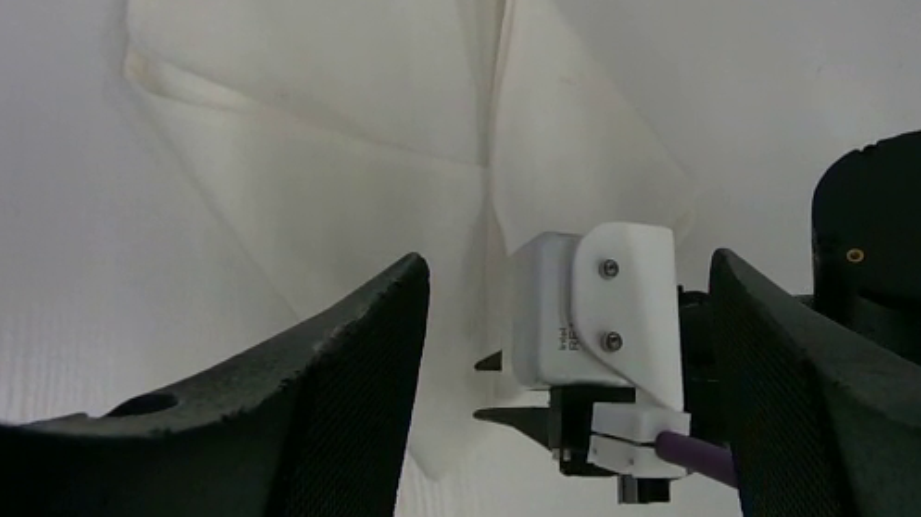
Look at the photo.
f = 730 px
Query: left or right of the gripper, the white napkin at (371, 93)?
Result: Left
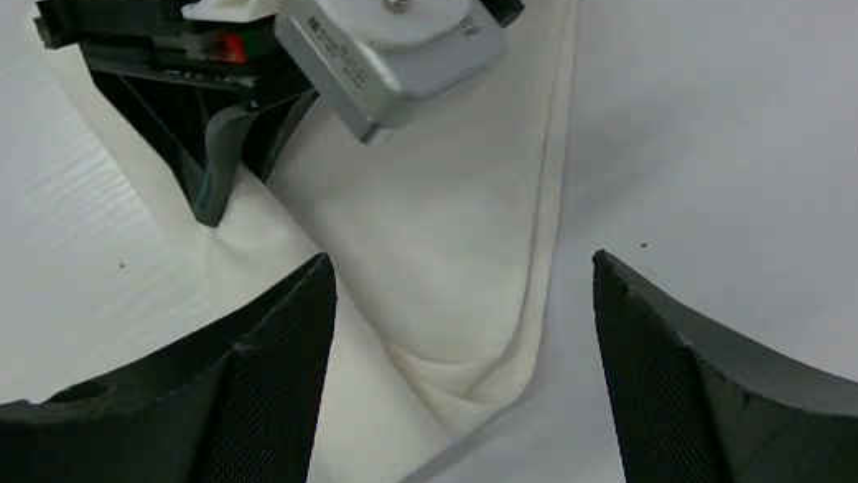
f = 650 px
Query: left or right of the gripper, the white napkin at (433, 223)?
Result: Left
